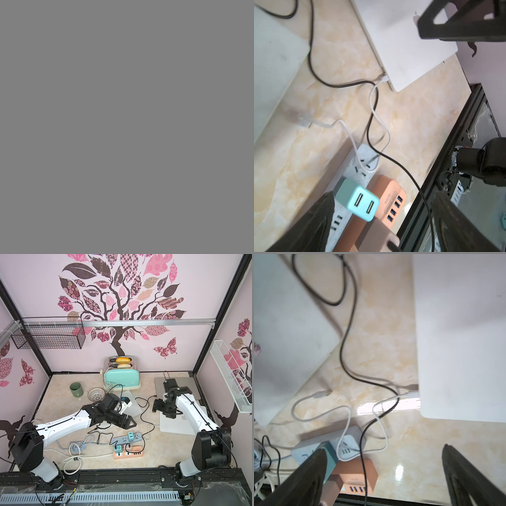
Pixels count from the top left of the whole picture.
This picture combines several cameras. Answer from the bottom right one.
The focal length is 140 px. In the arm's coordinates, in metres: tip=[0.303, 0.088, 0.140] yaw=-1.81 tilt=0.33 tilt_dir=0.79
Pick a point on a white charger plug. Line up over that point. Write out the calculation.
White charger plug: at (412, 393)
Where the gripper would land: (409, 386)
Error right in the picture ≈ 0.006 m
Error up in the picture ≈ -0.010 m
Picture right, in the arm's axes = (cos(yaw), sin(yaw)) = (cos(-1.81), sin(-1.81)) = (-0.237, -0.972)
Picture up, in the arm's axes = (-sin(yaw), cos(yaw)) = (0.972, -0.237)
Move = error right × picture right + error up × picture up = 0.006 × (-0.237, -0.972) + (-0.010) × (0.972, -0.237) = (-0.011, -0.003) m
New position = tip + move = (0.303, 0.088) + (-0.011, -0.003) = (0.292, 0.085) m
Distance to move = √((-0.011)² + (-0.003)²) = 0.011 m
Lined up before moving (within 0.02 m)? 0.011 < 0.02, so yes
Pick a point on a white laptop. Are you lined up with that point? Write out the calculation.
White laptop: at (492, 341)
Where the gripper would land: (409, 386)
Error right in the picture ≈ 0.093 m
Error up in the picture ≈ 0.067 m
Picture right, in the arm's axes = (cos(yaw), sin(yaw)) = (cos(-1.81), sin(-1.81)) = (-0.237, -0.972)
Picture up, in the arm's axes = (-sin(yaw), cos(yaw)) = (0.972, -0.237)
Move = error right × picture right + error up × picture up = 0.093 × (-0.237, -0.972) + 0.067 × (0.972, -0.237) = (0.043, -0.106) m
New position = tip + move = (0.303, 0.088) + (0.043, -0.106) = (0.346, -0.018) m
Distance to move = √(0.043² + (-0.106)²) = 0.114 m
Lined up (within 0.02 m)? 0.114 ≥ 0.02, so no
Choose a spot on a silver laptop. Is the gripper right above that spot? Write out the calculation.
Silver laptop: at (262, 330)
Where the gripper would land: (409, 386)
Error right in the picture ≈ -0.251 m
Error up in the picture ≈ 0.075 m
Picture right, in the arm's axes = (cos(yaw), sin(yaw)) = (cos(-1.81), sin(-1.81)) = (-0.237, -0.972)
Picture up, in the arm's axes = (-sin(yaw), cos(yaw)) = (0.972, -0.237)
Move = error right × picture right + error up × picture up = -0.251 × (-0.237, -0.972) + 0.075 × (0.972, -0.237) = (0.132, 0.226) m
New position = tip + move = (0.303, 0.088) + (0.132, 0.226) = (0.435, 0.314) m
Distance to move = √(0.132² + 0.226²) = 0.262 m
Lined up (within 0.02 m)? 0.262 ≥ 0.02, so no
